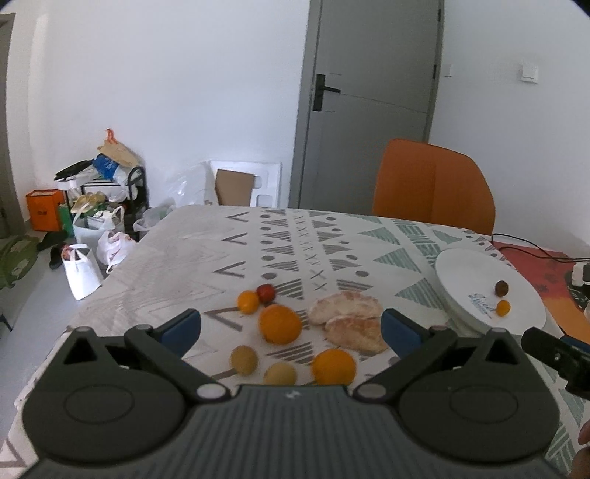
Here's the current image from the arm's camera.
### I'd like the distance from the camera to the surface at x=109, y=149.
142 centimetres.

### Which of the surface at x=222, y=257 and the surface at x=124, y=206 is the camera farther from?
The surface at x=124, y=206.

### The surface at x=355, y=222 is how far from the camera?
53 centimetres.

